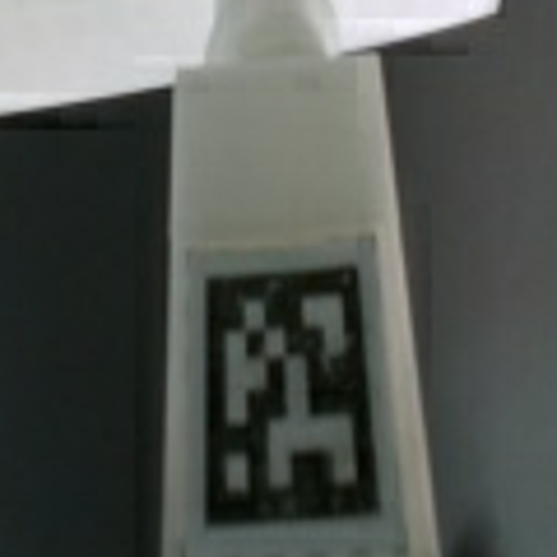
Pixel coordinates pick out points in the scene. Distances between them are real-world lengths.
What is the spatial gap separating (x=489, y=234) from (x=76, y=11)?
17.8cm

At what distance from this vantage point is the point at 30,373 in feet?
0.96

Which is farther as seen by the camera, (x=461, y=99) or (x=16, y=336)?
(x=16, y=336)

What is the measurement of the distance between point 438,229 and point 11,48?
168 millimetres

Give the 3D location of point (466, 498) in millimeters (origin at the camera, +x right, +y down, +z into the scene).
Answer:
(100, 66, 397)

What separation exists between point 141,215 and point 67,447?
9.3 centimetres

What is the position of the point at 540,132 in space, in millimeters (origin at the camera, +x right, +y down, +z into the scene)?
(95, -30, 270)

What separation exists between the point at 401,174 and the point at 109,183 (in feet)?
0.35

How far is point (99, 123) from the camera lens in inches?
9.33

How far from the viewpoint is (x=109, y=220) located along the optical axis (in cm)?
25.9

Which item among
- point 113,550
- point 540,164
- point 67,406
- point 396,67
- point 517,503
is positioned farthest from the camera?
point 517,503

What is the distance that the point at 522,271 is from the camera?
309 millimetres

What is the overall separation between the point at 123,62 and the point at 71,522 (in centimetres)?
19.7

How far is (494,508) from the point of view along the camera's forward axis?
1.335 feet

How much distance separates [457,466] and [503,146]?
0.442 feet

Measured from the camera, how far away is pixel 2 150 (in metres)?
0.24

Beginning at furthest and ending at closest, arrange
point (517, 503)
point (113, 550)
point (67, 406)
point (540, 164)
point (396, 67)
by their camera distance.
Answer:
1. point (517, 503)
2. point (113, 550)
3. point (67, 406)
4. point (540, 164)
5. point (396, 67)

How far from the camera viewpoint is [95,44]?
186 mm

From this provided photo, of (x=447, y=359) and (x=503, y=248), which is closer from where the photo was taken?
(x=503, y=248)

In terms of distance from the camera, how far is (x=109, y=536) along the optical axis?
14.23 inches

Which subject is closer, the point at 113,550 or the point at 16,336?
the point at 16,336

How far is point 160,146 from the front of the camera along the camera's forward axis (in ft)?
0.81

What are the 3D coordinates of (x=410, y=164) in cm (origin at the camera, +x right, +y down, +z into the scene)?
(4.8, -2.3, 26.8)
